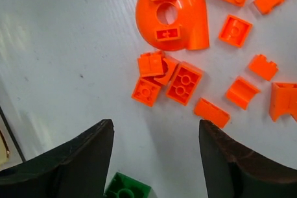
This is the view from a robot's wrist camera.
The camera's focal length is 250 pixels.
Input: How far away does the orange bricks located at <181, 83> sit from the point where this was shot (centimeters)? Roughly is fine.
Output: 17 cm
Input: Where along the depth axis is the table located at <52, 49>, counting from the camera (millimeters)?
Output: 190 mm
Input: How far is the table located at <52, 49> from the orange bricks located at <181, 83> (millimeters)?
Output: 102 mm
